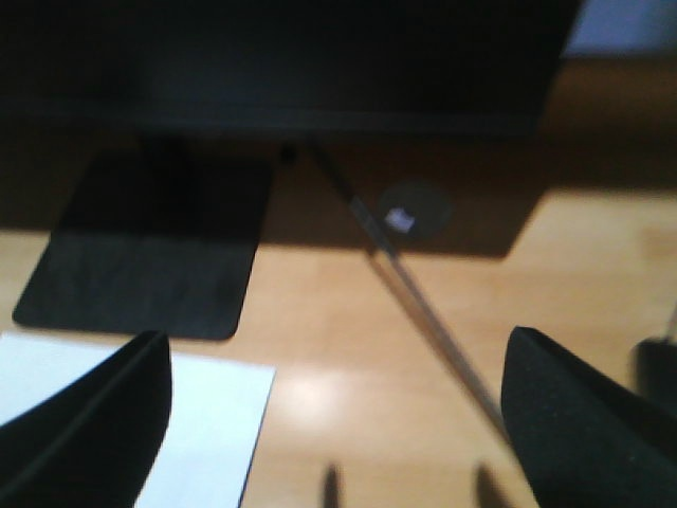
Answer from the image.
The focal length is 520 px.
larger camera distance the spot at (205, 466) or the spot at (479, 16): the spot at (205, 466)
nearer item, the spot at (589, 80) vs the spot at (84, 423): the spot at (84, 423)
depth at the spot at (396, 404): 37.0 cm
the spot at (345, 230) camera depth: 46.8 cm
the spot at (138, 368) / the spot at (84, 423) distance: 1.9 cm
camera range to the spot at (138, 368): 10.0 cm
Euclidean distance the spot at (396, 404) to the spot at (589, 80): 33.1 cm
